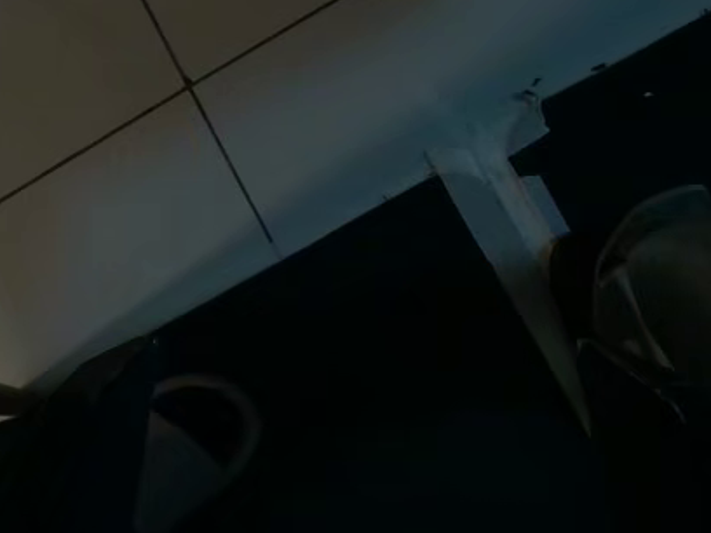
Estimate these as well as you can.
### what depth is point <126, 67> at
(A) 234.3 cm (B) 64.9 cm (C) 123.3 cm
B

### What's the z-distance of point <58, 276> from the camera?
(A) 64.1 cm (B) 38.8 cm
A

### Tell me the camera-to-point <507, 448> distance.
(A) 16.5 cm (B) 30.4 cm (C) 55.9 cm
C

